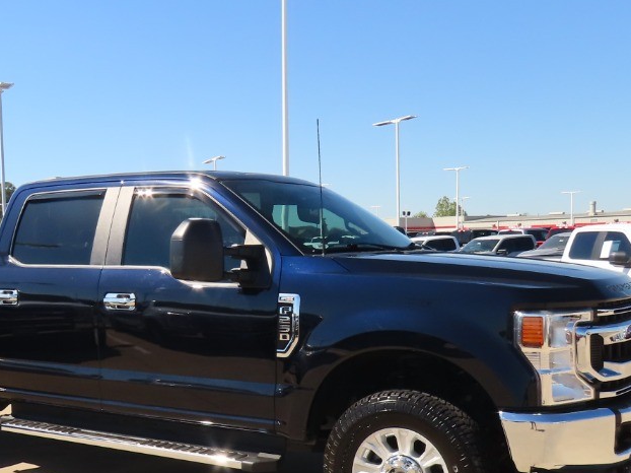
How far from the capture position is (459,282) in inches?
163

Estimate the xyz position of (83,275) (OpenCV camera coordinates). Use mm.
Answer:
(-1432, 241, 5210)

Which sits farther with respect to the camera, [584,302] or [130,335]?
[130,335]

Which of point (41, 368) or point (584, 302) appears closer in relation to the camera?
point (584, 302)

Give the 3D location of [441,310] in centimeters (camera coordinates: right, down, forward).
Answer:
(59, 35, 411)

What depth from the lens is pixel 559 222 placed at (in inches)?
3133

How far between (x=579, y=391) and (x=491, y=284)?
0.63 meters

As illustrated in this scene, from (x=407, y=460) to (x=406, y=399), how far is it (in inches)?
11.6

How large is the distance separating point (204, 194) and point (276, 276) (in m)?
0.78

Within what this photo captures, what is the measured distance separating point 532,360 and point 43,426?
9.92 feet

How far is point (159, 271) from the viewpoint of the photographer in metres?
4.92

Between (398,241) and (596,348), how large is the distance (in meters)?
1.66

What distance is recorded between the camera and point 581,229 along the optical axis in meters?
14.1

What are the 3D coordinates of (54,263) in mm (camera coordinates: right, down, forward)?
(-1689, 173, 5444)

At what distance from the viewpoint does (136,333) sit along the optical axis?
491cm

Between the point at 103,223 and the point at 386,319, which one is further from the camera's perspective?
the point at 103,223

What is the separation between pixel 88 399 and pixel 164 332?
773 millimetres

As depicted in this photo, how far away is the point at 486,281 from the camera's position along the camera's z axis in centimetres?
411

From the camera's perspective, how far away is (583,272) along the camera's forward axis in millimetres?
4445

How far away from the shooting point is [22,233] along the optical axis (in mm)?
5708

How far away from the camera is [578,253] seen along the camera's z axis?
13871mm
